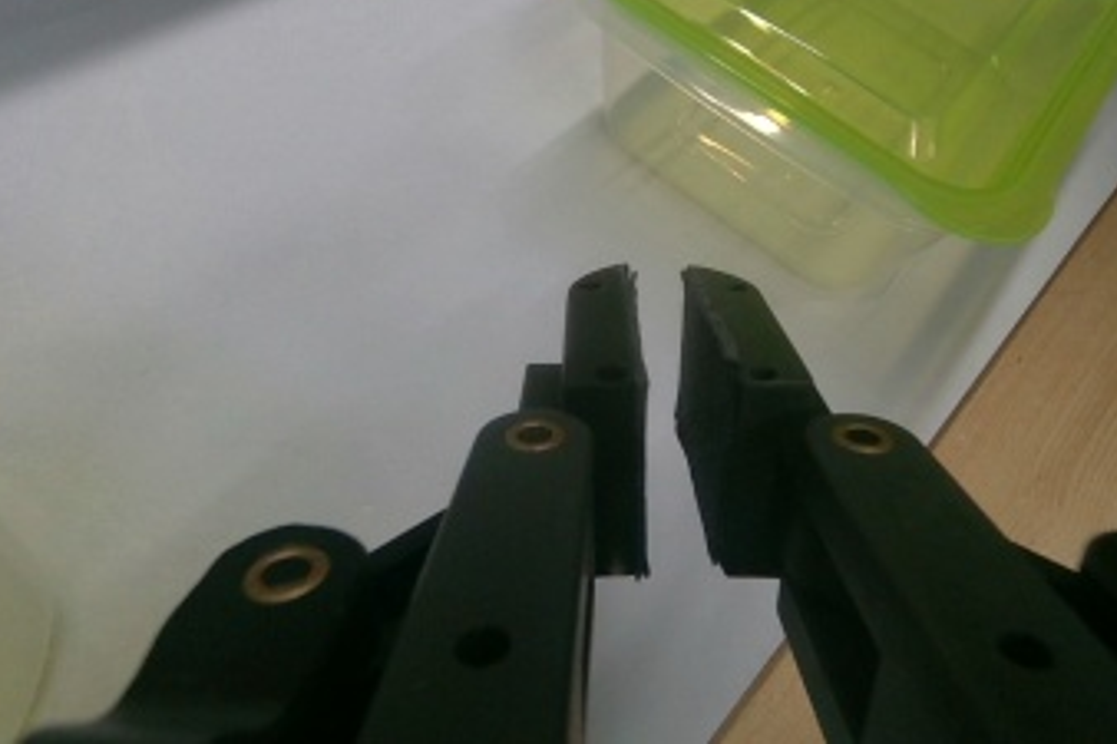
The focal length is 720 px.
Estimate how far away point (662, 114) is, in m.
0.201
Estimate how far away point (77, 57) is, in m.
0.174
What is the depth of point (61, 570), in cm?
12.1
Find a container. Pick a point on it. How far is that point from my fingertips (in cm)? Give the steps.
Where the fingertips would meet: pixel (672, 360), depth: about 11.2 cm
Container: pixel (857, 90), depth: about 21.9 cm
Forward = object depth - fingertip depth = 21.9 - 11.2 = 10.7 cm
Right of the fingertips: about 6.6 cm
Down from the fingertips: about -8.1 cm
Total distance = sqrt(forward^2 + right^2 + down^2) = sqrt(10.7^2 + 6.6^2 + (-8.1)^2) = 15.0 cm
